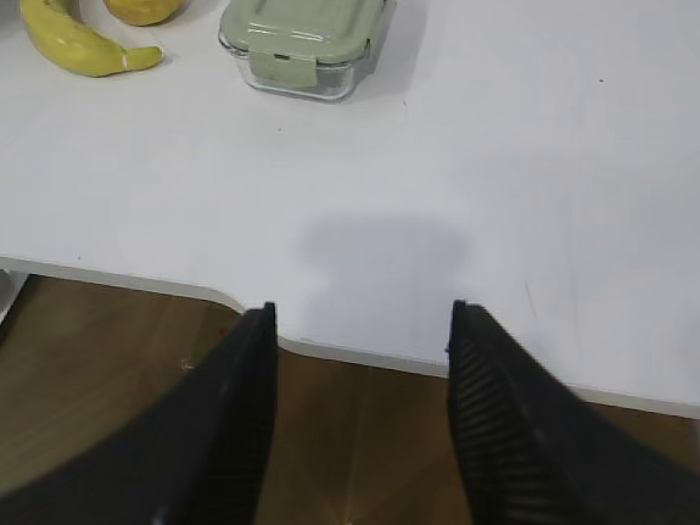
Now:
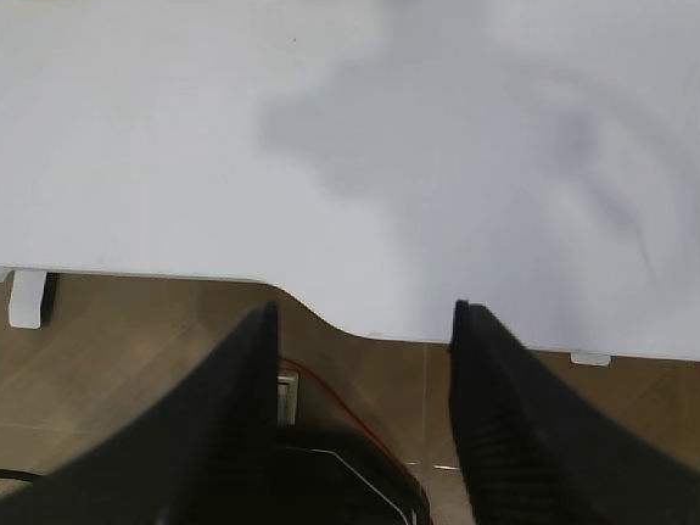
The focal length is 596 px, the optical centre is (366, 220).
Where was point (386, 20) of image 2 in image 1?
[351, 125]
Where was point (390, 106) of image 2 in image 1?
[346, 179]
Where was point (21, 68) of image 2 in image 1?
[55, 120]
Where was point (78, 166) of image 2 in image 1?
[82, 190]
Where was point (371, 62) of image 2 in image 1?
[336, 150]
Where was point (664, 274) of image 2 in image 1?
[552, 319]
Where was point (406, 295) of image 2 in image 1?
[340, 313]
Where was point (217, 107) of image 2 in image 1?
[209, 164]
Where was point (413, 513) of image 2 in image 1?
out of view
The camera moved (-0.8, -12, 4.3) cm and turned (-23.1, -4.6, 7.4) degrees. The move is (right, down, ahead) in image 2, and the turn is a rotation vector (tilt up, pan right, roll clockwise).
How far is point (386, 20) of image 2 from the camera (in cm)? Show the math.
Same point in image 1: (351, 125)
Lens distortion: small
Without the rotation = (351, 125) rotated by (23.1, 4.6, -7.4) degrees = (369, -154)
Parallax in y = -154 − 20 = -174 px
Pixels from centre = -154 − 220 = -374 px
Depth = (focal length × move down − pixels from centre × move ahead) / parallax = (596 × (-12) − (-374) × 4.3) / (-174) = (-7152 − (-1608.2)) / (-174) = -5543.8 / (-174) = 31.9 cm
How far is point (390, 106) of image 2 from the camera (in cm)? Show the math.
Same point in image 1: (346, 179)
Lens distortion: small
Without the rotation = (346, 179) rotated by (23.1, 4.6, -7.4) degrees = (372, -83)
Parallax in y = -83 − 106 = -189 px
Pixels from centre = -83 − 220 = -303 px
Depth = (focal length × move down − pixels from centre × move ahead) / parallax = (596 × (-12) − (-303) × 4.3) / (-189) = (-7152 − (-1302.9)) / (-189) = -5849.1 / (-189) = 30.9 cm
